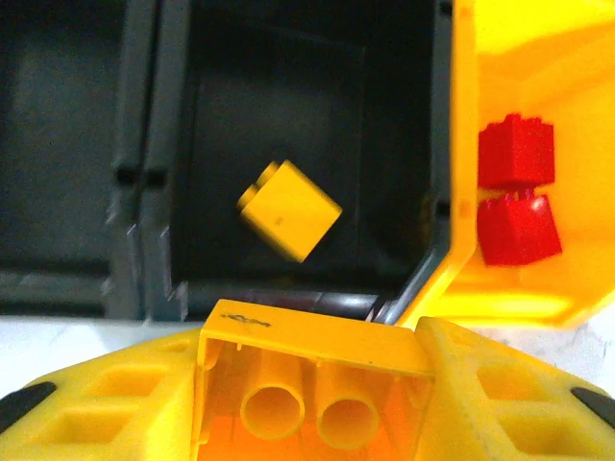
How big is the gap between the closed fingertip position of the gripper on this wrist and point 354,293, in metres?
0.087

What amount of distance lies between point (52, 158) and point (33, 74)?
4.5 centimetres

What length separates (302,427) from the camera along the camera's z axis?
0.085 meters

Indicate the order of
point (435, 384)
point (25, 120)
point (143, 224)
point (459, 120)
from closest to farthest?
point (435, 384)
point (143, 224)
point (459, 120)
point (25, 120)

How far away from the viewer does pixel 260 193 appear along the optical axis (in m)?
0.182

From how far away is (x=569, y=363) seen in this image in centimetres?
26.2

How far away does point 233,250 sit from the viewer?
0.208 meters

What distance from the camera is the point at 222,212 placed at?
20.7 centimetres

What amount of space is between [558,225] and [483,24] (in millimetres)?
129

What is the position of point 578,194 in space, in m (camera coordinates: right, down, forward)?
(0.162, -0.020, 0.221)

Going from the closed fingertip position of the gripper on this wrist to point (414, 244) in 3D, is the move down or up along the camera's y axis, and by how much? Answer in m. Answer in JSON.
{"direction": "up", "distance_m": 0.023}

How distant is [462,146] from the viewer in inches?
6.31

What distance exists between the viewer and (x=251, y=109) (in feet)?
0.712

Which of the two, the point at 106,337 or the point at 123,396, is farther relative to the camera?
the point at 106,337

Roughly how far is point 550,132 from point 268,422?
0.803 ft

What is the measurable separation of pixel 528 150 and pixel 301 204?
14.8cm

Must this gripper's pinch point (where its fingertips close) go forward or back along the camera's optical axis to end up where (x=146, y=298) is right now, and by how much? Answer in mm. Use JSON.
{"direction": "forward", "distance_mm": 58}

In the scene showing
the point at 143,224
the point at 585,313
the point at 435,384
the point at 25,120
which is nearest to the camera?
the point at 435,384

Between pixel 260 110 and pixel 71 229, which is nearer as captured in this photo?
pixel 71 229

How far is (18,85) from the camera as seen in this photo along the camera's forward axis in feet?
0.617

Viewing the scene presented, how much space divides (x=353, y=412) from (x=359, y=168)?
17.0 cm

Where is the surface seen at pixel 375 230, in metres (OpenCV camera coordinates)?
(0.038, 0.001, 0.209)

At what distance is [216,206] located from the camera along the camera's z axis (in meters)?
0.206

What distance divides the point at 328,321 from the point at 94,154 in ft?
0.559

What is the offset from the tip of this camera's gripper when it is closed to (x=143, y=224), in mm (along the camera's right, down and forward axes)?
(-55, -31, 31)

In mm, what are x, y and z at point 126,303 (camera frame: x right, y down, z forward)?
(-74, 31, 155)
